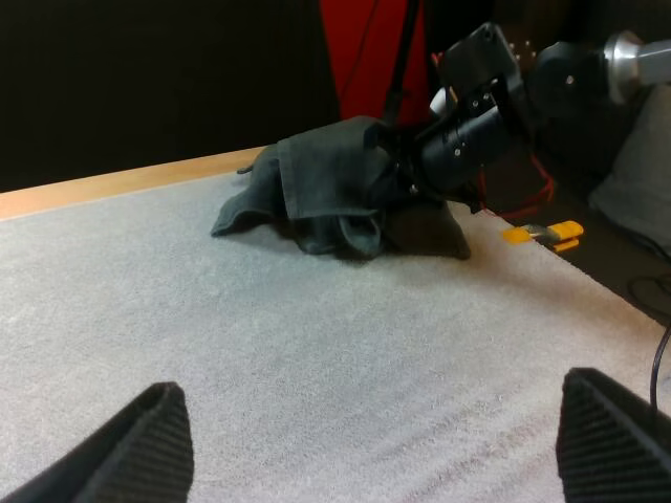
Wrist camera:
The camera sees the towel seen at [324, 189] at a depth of 69.4 cm.
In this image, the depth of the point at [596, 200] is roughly 147.0 cm.
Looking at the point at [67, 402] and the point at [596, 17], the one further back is the point at [596, 17].
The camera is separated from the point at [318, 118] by 135.1 cm.
